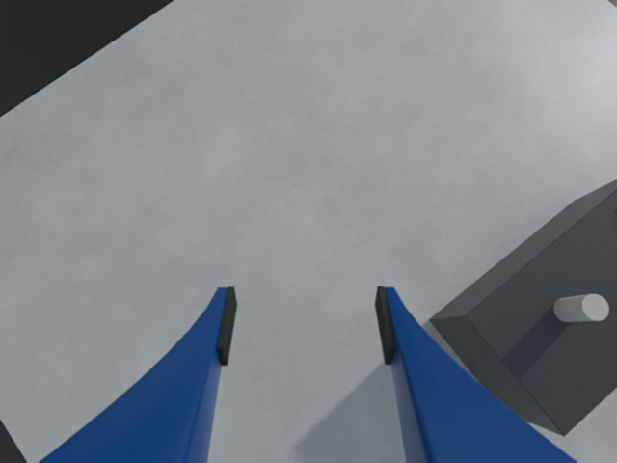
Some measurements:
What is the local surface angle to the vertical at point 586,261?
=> 90°
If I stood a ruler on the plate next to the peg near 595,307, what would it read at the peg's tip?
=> 2 cm
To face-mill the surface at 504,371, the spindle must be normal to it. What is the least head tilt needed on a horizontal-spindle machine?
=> 1°
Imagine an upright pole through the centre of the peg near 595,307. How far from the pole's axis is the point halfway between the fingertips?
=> 11 cm
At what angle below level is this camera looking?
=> 76°
